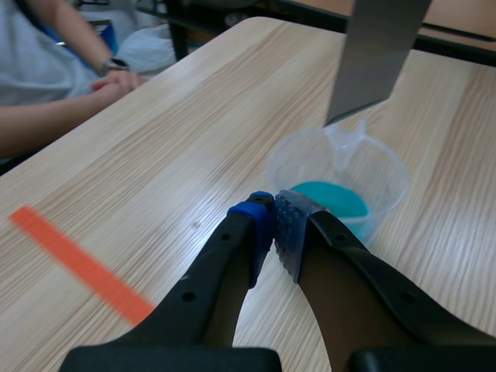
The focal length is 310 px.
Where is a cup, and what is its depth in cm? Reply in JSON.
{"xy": [345, 170], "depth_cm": 25.4}
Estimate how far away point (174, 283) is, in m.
0.250
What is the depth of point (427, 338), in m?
0.053
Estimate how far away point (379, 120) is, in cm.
37.6
